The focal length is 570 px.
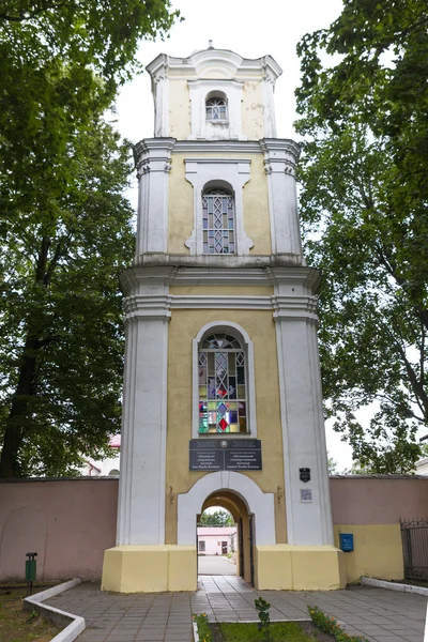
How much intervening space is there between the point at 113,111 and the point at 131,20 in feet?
27.3

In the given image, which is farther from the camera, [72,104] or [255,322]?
[255,322]

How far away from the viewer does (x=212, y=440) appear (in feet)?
38.7

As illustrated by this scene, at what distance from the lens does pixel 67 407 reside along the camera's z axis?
52.1ft

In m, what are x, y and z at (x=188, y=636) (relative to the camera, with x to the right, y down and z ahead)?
(-0.29, 3.58, 6.48)

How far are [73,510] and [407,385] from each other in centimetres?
1019

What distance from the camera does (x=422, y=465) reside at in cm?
3192

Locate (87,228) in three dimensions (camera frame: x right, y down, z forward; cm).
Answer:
(-372, -272, 1673)

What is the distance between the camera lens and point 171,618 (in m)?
7.66

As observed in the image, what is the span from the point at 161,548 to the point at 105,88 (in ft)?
28.9

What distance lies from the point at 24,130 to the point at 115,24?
2462mm

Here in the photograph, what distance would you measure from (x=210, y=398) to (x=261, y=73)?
9.44 m

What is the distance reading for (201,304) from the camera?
1294 cm

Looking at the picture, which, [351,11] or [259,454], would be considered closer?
[351,11]

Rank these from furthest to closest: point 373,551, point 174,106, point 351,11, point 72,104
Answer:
1. point 174,106
2. point 373,551
3. point 72,104
4. point 351,11

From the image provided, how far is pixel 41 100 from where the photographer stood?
9.50 metres

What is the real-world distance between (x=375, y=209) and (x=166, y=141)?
560 centimetres

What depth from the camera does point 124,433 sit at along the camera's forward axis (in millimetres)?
11883

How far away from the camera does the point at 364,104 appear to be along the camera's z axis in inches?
401

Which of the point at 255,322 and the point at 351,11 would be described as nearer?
the point at 351,11

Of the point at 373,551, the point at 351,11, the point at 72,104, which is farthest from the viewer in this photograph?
the point at 373,551

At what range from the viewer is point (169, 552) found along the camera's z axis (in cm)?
1074

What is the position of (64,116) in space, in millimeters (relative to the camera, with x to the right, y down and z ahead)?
(-2656, -3646, 10141)
